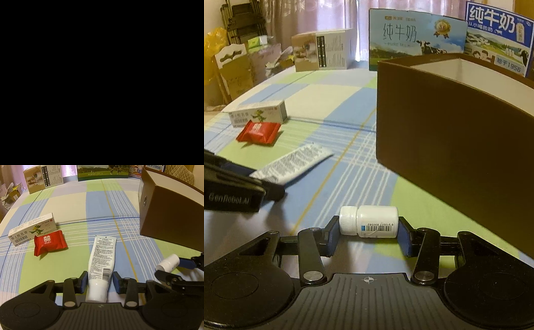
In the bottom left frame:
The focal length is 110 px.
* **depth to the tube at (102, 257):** 17.6 centimeters.
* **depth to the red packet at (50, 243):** 18.7 centimeters.
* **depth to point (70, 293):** 7.4 centimeters.
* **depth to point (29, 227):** 19.6 centimeters.
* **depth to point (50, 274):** 17.0 centimeters.
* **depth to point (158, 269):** 16.4 centimeters.
